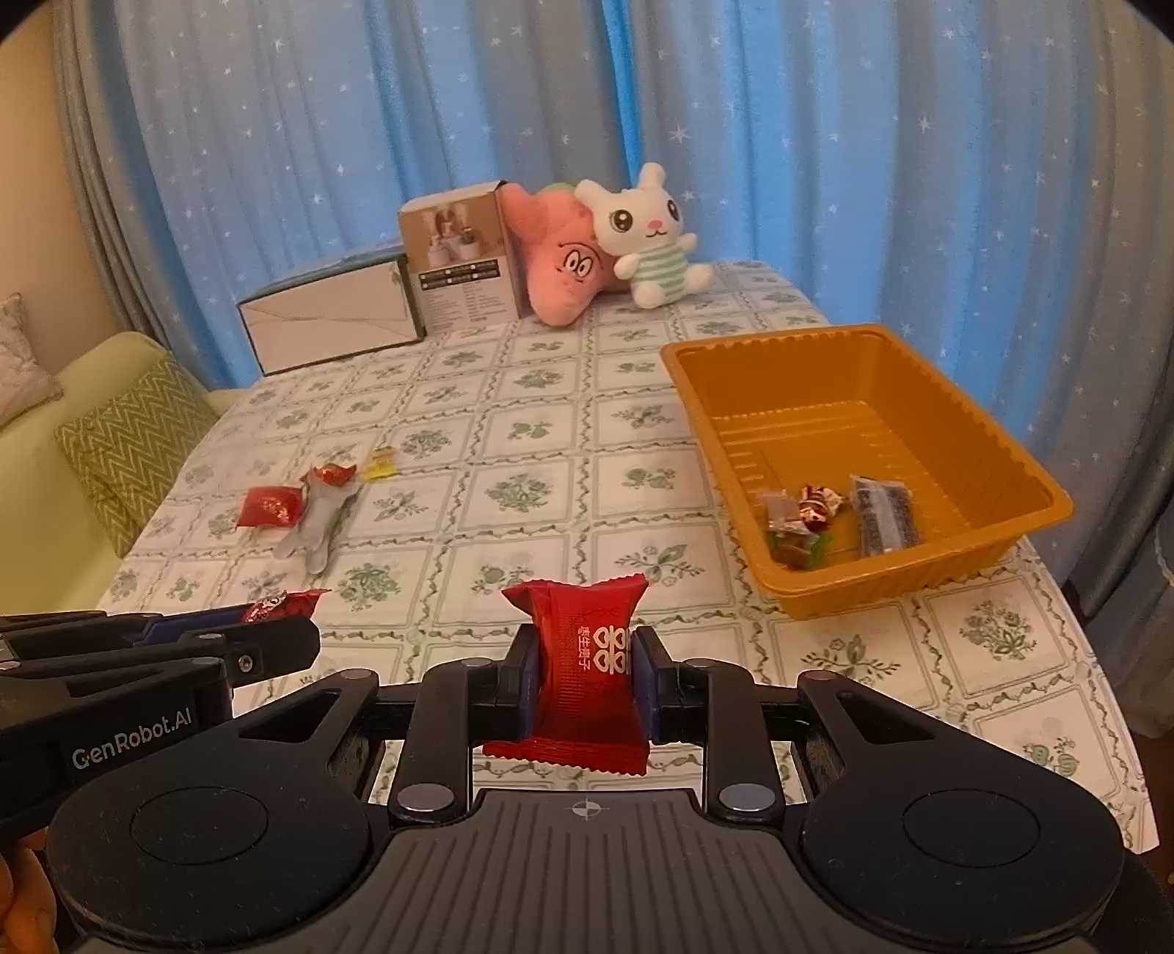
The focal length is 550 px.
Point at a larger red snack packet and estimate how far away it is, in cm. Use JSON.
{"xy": [584, 676], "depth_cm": 13.0}
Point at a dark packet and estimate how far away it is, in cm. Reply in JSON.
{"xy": [885, 514], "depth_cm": 31.1}
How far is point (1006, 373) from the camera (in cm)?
83.6
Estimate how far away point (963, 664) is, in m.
0.246
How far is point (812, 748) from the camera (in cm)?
7.5
